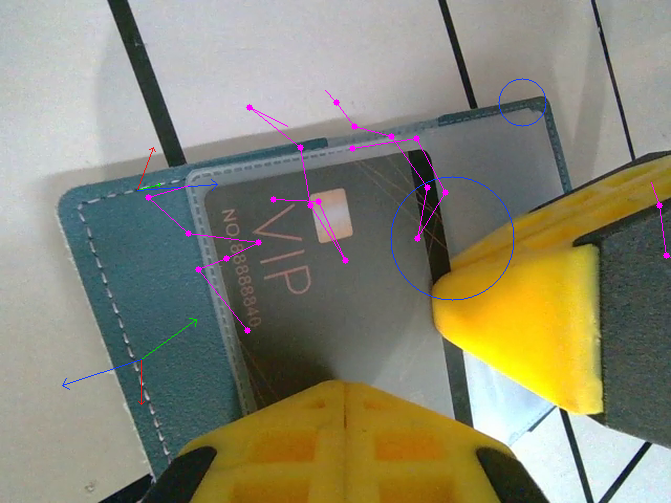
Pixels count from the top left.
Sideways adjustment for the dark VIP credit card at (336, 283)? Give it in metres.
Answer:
0.001 metres to the left
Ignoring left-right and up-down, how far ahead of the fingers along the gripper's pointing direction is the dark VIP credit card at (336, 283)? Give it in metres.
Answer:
0.013 metres
